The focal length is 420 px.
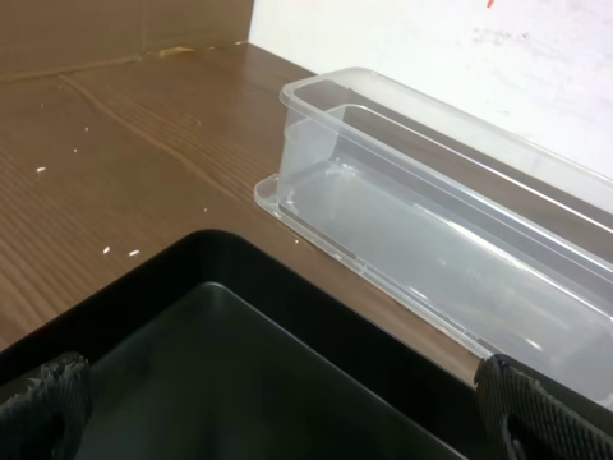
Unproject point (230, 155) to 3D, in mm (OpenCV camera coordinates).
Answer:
(-76, -74, 410)

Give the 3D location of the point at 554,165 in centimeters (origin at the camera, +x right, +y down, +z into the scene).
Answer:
(19.5, -5.1, 33.6)

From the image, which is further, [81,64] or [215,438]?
[81,64]

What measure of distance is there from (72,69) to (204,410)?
1.474ft

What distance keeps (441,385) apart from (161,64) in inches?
20.29

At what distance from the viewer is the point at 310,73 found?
0.63m

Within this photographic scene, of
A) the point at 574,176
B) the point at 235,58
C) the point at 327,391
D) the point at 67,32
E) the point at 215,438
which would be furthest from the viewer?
the point at 235,58

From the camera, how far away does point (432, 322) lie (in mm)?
300

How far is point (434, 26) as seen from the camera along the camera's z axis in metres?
0.52

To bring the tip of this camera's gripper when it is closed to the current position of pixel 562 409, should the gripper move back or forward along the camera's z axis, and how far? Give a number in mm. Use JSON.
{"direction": "back", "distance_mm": 24}

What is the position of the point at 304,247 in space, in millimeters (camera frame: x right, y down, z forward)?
(-2, 14, 331)

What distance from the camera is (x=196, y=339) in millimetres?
245

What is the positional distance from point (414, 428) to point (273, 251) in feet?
0.51

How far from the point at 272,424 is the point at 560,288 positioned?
0.665ft

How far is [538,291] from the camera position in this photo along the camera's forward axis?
295mm

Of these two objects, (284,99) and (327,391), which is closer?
(327,391)

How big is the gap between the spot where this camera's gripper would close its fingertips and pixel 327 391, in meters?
0.16

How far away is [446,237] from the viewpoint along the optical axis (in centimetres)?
28.3

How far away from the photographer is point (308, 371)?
246 millimetres

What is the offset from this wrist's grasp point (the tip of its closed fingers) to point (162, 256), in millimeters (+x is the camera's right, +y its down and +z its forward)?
(-76, -19, 138)

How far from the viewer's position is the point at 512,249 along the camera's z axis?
0.26m

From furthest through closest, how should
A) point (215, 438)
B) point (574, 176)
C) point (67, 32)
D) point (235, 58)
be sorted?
point (235, 58), point (67, 32), point (574, 176), point (215, 438)

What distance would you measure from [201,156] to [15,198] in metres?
0.16

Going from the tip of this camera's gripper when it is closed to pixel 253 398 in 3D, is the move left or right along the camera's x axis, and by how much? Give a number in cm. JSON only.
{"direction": "left", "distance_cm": 2.3}

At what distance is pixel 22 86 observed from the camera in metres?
0.43

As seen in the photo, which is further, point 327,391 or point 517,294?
point 517,294

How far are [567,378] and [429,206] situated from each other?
0.15m
